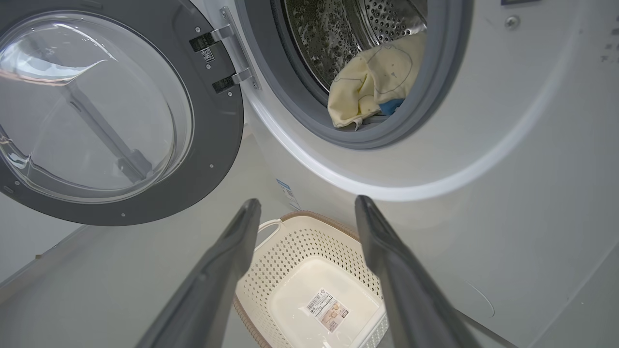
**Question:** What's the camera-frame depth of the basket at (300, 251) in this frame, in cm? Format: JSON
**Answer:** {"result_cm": 56.5}

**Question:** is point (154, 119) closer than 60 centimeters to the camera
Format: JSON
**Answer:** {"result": true}

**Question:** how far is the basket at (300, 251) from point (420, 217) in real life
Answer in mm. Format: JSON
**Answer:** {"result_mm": 332}

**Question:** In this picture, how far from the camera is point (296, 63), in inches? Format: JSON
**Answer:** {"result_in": 16.6}

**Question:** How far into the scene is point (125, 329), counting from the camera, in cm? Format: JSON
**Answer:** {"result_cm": 56.5}

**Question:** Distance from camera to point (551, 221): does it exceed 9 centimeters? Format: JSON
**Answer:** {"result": true}

